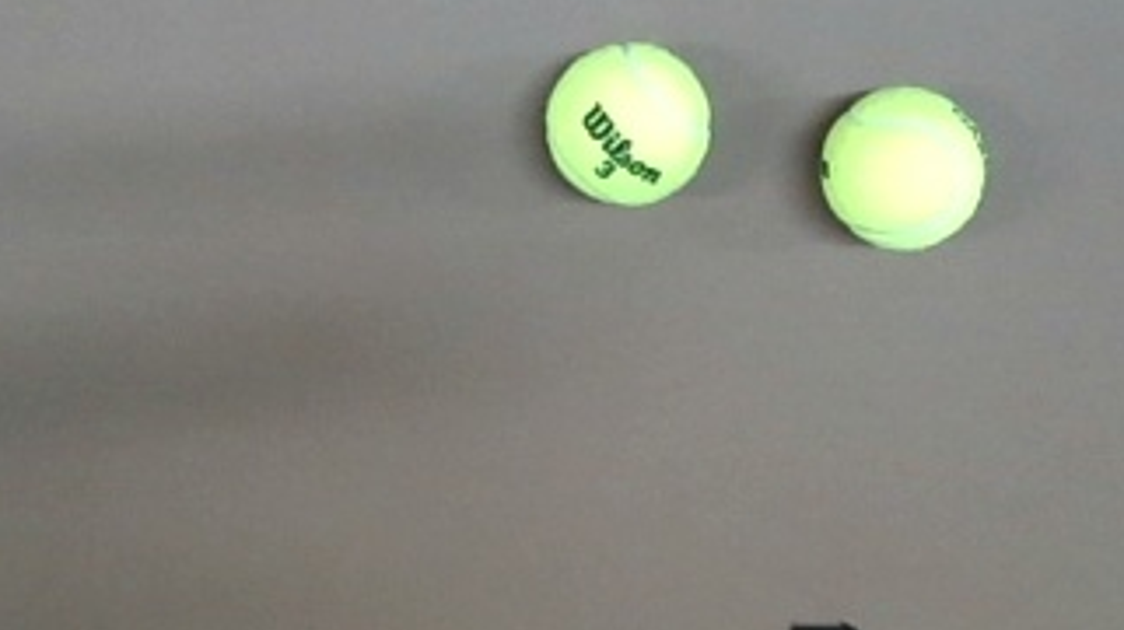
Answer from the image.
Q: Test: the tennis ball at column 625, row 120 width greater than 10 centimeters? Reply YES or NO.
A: NO
